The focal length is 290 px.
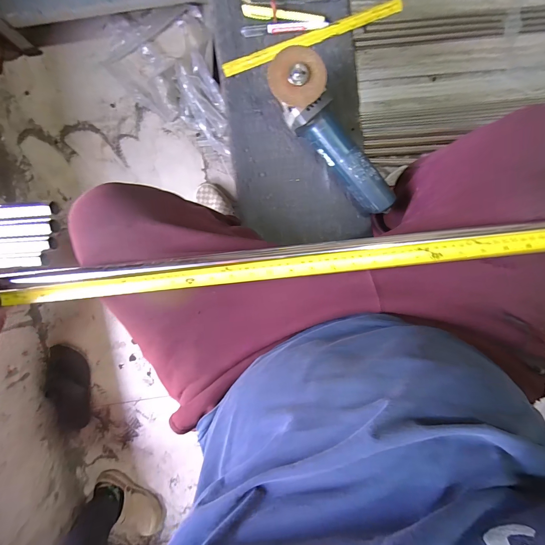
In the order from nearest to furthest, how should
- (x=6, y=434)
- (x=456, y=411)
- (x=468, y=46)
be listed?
1. (x=456, y=411)
2. (x=6, y=434)
3. (x=468, y=46)

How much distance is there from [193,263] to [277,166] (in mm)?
277

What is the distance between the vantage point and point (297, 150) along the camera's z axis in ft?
1.773

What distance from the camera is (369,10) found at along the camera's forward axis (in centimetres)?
51.5

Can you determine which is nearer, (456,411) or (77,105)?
(456,411)

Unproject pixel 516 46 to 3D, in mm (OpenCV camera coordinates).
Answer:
(742, -686, 885)

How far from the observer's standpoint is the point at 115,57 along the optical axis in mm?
836

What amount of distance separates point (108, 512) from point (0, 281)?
93.2 centimetres

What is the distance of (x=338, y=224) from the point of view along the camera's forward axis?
0.557m

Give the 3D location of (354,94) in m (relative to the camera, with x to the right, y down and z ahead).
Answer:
(0.151, -0.327, 0.536)

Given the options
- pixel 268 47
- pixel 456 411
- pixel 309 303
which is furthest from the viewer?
pixel 268 47

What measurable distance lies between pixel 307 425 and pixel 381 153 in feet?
3.135

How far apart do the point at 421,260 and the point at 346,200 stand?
24.3cm

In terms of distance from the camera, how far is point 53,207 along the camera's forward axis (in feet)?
1.545

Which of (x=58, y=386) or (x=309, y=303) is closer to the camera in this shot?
(x=309, y=303)

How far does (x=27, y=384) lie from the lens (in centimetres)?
86.8

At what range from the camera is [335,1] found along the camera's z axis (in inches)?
20.05

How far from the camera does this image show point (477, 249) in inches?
13.61

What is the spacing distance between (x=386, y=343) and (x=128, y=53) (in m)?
1.036

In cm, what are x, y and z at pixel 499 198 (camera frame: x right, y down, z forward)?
(28.5, -9.3, 36.5)

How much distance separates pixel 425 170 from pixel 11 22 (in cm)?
102.3

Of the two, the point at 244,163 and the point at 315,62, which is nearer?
the point at 315,62

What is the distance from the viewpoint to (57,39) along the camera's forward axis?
2.622 ft
